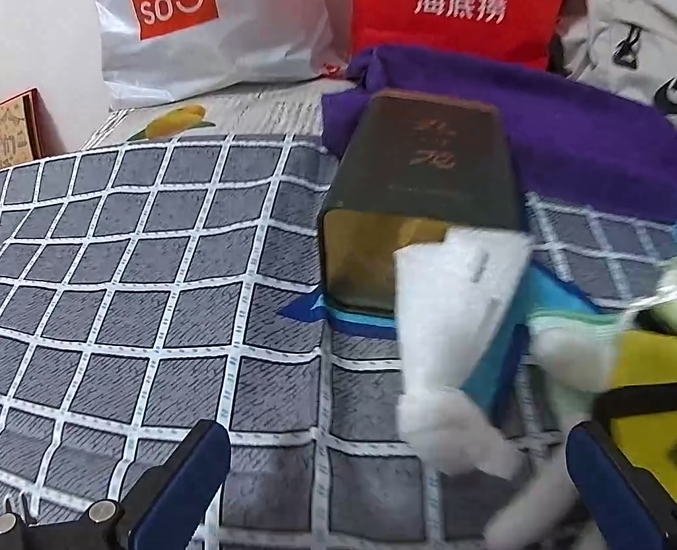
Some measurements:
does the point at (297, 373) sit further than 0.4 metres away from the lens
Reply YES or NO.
NO

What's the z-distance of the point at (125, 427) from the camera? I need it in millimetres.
The camera is 148 millimetres from the point at (125, 427).

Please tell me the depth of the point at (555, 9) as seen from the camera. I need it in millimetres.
It's 331 millimetres away.

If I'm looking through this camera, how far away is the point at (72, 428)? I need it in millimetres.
Approximately 145 millimetres.

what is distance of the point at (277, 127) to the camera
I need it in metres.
0.325 metres.

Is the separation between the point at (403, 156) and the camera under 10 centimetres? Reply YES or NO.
NO

